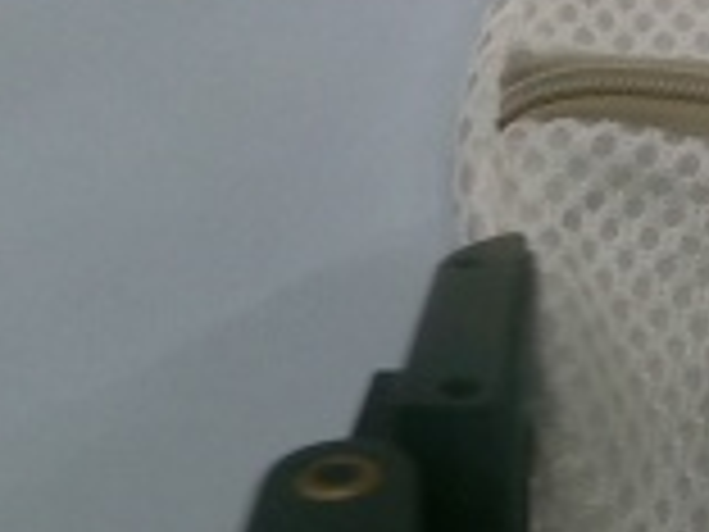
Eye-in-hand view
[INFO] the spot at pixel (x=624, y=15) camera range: 115 mm
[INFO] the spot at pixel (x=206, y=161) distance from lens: 126 mm
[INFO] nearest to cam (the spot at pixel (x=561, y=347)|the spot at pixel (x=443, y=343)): The spot at pixel (x=443, y=343)
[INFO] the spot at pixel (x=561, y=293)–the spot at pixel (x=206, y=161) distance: 49 mm
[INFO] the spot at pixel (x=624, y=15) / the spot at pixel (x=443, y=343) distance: 58 mm
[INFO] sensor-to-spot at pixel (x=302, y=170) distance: 125 mm
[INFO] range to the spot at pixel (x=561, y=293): 101 mm
